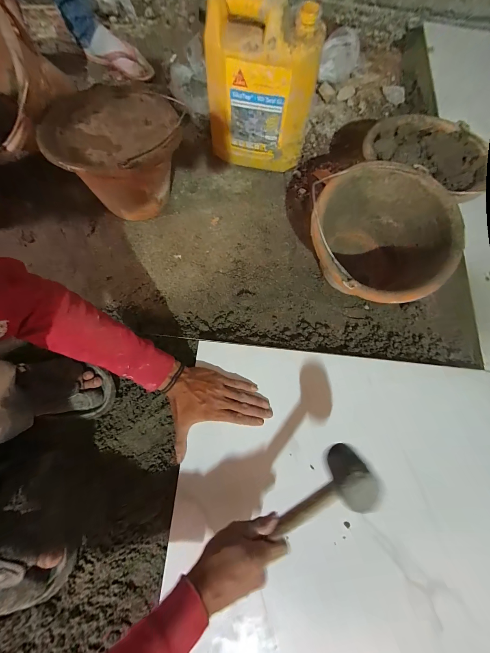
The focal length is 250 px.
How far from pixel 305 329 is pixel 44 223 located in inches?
26.32

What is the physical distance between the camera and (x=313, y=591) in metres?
0.431

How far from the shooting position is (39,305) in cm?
29.0

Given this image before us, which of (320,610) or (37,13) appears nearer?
(320,610)

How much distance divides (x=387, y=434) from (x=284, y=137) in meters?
0.687

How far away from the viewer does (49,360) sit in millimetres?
460

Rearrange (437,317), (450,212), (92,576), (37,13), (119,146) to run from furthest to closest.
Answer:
(37,13), (437,317), (119,146), (450,212), (92,576)

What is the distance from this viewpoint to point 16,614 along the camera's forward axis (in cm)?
36.5

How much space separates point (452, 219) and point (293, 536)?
0.659 metres

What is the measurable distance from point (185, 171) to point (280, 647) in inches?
38.53

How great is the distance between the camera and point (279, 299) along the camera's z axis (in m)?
0.565

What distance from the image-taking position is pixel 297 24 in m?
0.429

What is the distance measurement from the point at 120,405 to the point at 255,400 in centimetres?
24.7

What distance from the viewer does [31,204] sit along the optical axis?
2.078 feet

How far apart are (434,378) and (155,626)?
1.902 ft

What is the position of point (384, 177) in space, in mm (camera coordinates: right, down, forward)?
(261, -278, 463)

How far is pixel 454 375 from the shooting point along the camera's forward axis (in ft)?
1.671

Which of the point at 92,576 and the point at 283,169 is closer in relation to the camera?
the point at 92,576

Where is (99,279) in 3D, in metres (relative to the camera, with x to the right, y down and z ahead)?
(-0.330, -0.107, 0.563)

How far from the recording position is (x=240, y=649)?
1.264 feet

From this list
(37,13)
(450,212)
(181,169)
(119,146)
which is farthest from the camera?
(37,13)

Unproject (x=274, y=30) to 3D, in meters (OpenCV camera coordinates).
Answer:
(0.051, -0.517, 0.434)

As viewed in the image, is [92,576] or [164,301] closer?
[92,576]
